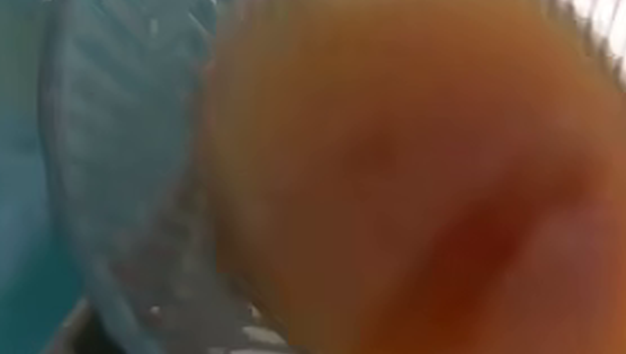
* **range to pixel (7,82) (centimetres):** 25
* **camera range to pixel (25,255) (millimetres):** 244
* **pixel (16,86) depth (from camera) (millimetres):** 248
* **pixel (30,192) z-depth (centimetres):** 25
